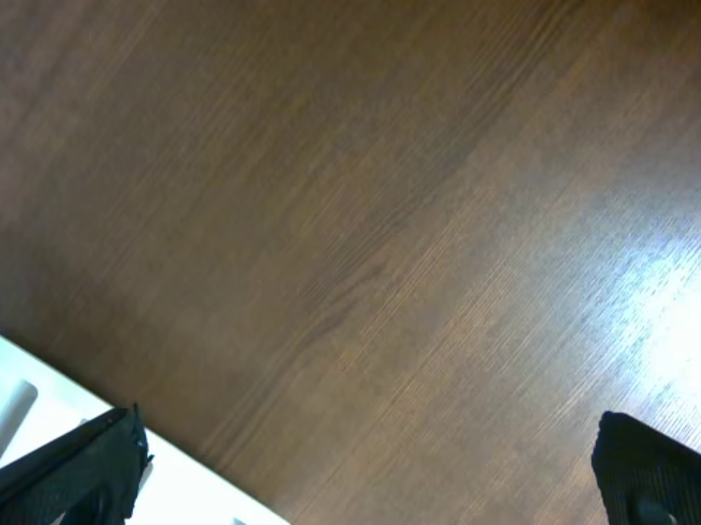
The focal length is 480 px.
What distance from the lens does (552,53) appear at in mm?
367

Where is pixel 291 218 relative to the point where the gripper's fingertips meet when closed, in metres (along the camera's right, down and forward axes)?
(-0.050, -0.070, 0.290)

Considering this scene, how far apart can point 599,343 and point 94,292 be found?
1.354 ft

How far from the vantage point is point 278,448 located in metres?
0.389

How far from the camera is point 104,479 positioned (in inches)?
3.26

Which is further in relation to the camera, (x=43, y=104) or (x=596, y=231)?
(x=43, y=104)

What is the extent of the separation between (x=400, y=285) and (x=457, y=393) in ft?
0.322

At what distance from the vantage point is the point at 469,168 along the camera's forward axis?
374 millimetres

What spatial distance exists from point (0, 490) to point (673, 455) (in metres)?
0.096

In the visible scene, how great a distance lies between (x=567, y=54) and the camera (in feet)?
1.202

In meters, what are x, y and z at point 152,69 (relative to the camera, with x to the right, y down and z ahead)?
(-0.162, -0.159, 0.391)

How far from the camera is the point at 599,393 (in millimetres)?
370

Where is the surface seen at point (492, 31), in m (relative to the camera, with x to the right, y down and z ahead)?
(0.113, -0.184, 0.370)

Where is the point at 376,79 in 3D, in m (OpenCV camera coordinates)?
(0.021, -0.147, 0.378)

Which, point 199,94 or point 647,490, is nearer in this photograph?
point 647,490

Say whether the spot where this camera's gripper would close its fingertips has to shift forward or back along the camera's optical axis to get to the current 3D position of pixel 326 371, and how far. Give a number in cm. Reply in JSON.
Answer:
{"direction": "forward", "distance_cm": 29.0}

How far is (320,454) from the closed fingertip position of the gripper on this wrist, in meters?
0.317

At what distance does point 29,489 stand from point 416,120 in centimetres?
35.6

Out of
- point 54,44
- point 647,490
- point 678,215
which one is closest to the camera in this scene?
point 647,490

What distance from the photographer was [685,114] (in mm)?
360

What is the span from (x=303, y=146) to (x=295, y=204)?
0.156 feet

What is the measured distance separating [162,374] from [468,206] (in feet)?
0.931

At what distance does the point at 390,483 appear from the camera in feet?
1.257

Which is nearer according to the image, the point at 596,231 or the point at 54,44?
the point at 596,231

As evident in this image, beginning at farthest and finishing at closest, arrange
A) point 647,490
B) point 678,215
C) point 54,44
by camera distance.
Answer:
point 54,44 → point 678,215 → point 647,490

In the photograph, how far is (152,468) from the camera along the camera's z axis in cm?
38.9

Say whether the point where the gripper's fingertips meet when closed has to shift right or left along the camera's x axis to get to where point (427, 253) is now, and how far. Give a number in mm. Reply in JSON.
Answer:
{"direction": "right", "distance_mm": 59}
